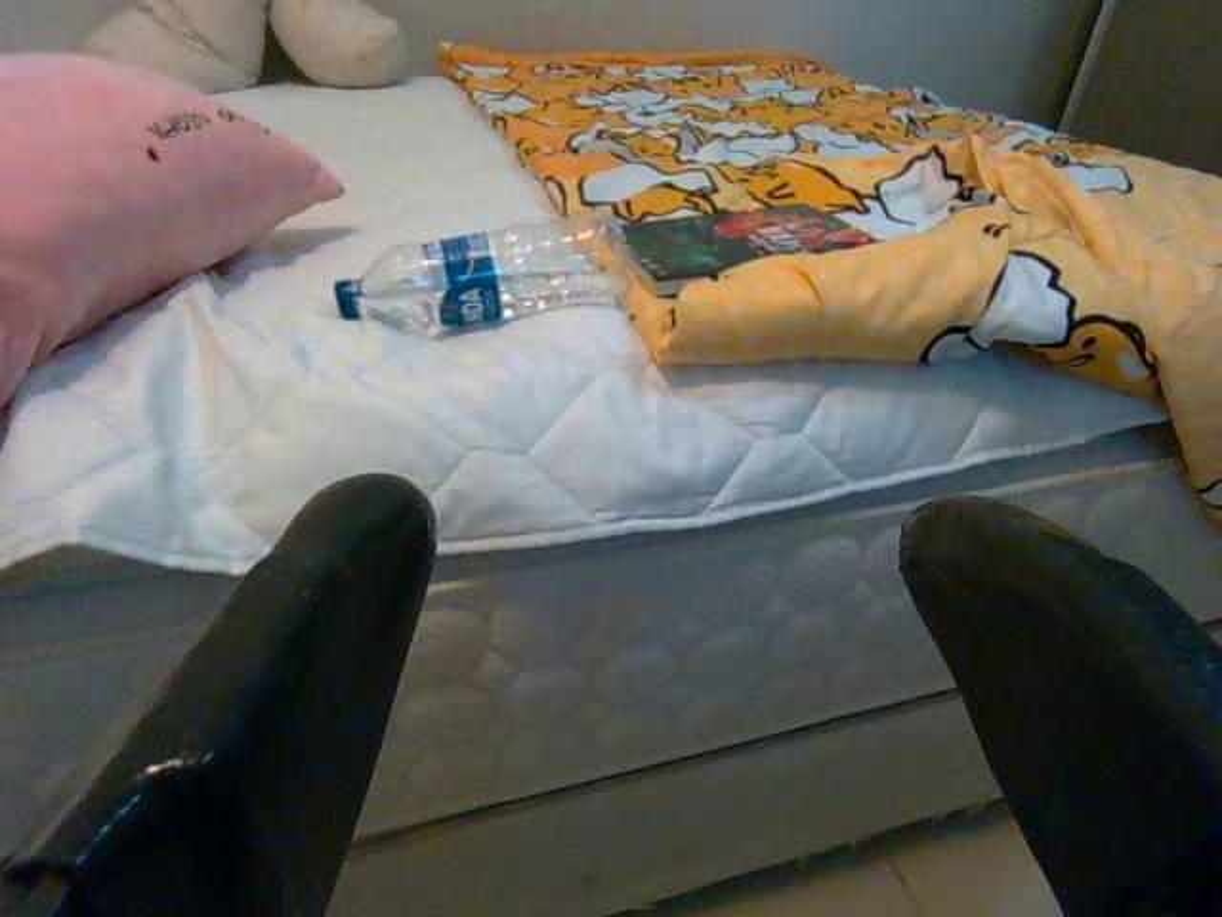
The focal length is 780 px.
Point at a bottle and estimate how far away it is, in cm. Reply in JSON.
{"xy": [478, 283], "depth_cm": 53.0}
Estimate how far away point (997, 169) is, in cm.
67.3
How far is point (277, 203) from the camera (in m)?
0.600
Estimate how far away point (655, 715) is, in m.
0.562
